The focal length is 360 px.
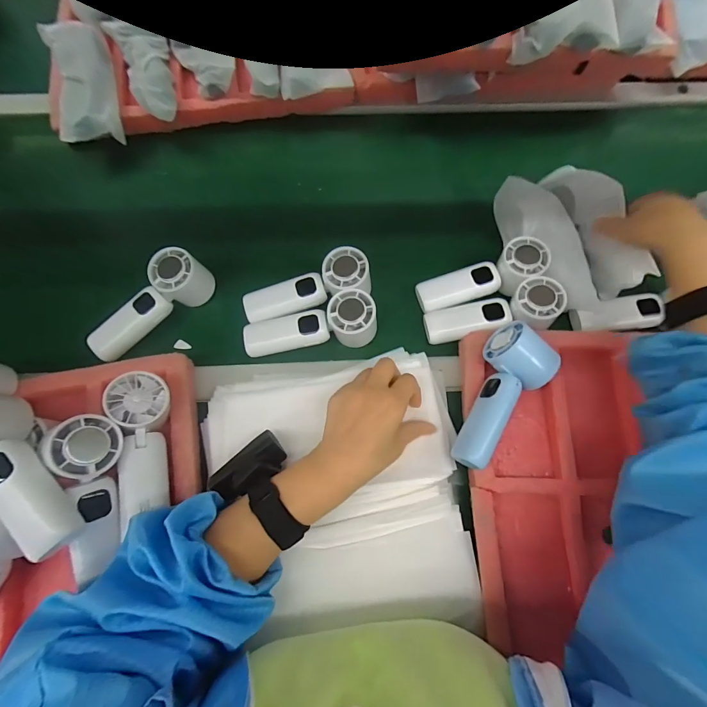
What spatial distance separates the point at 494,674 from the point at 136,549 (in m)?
0.261

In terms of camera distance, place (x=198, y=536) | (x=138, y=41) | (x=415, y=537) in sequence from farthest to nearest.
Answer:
(x=138, y=41) > (x=415, y=537) > (x=198, y=536)

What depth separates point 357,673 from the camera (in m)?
0.237

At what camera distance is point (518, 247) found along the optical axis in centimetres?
42.3

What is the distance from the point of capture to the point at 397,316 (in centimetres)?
64.2

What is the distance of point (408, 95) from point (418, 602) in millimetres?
644

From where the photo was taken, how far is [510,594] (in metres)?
0.348

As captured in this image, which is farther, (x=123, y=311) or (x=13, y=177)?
(x=13, y=177)

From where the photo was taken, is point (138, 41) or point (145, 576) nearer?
point (145, 576)

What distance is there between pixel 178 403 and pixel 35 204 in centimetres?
70.3

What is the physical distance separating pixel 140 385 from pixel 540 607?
0.439m

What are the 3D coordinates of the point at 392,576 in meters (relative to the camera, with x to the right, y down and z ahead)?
(0.037, 0.210, 0.337)

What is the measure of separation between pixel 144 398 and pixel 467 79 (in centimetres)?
57.7

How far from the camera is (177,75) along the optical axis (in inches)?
20.55

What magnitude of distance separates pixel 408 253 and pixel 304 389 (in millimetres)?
319

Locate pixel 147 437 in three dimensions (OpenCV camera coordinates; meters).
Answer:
(-0.199, 0.081, 0.345)

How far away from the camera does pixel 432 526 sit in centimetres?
35.2

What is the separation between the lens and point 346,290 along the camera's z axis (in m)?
0.404

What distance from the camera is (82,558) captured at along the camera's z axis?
0.998 ft

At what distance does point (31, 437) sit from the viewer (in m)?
0.324

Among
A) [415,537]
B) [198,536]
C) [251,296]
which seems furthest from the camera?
[251,296]

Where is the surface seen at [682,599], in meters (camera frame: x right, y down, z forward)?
(0.188, 0.140, 0.204)

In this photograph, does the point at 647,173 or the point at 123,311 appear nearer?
the point at 123,311
